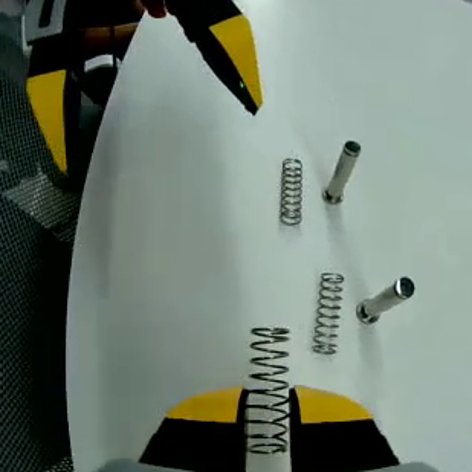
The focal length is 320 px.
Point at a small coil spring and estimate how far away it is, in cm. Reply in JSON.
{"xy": [330, 286], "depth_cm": 21.4}
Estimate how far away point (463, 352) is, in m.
0.20
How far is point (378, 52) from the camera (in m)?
0.35
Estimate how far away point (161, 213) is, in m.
0.23
